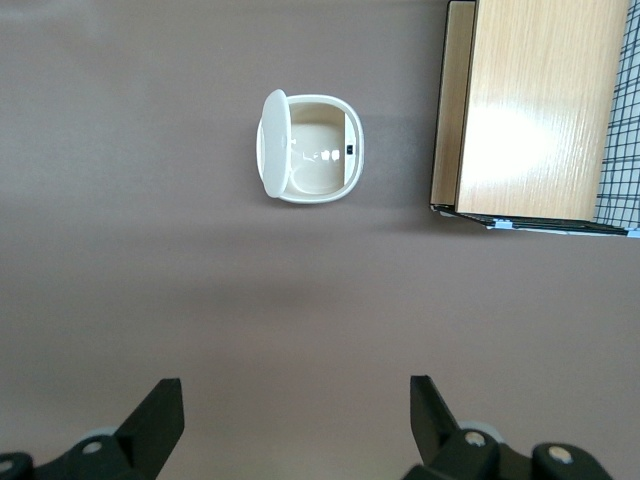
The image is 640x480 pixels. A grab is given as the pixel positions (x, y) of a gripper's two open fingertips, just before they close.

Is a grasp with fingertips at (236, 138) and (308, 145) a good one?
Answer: Yes

